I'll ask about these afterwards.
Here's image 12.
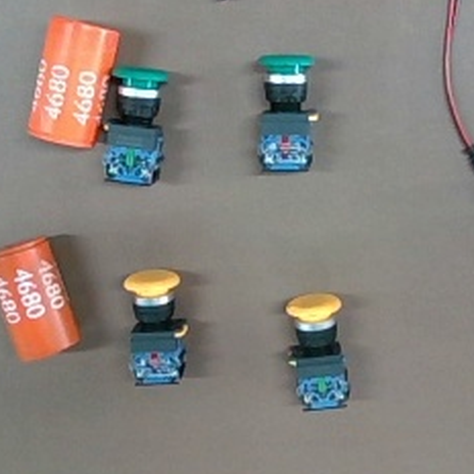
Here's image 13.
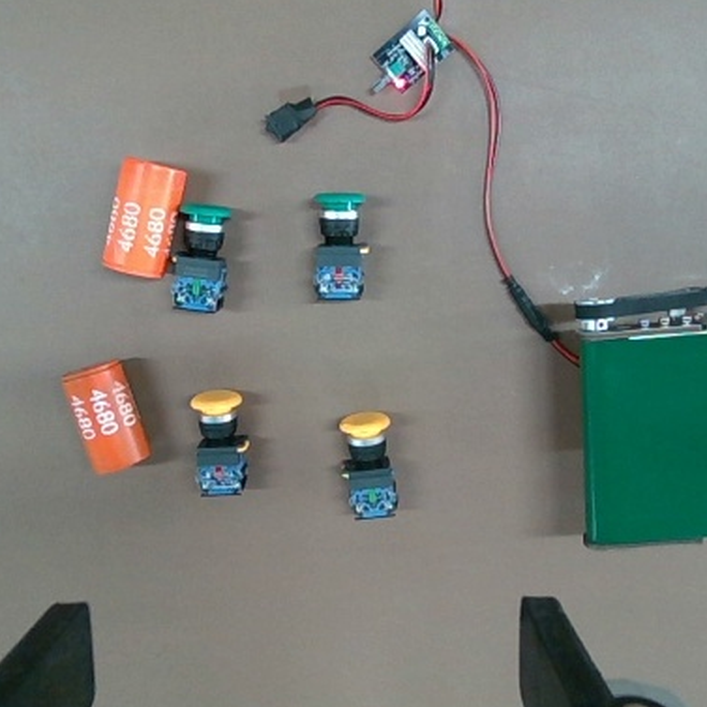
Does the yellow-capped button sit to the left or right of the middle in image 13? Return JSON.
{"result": "left"}

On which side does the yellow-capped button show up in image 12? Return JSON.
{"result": "left"}

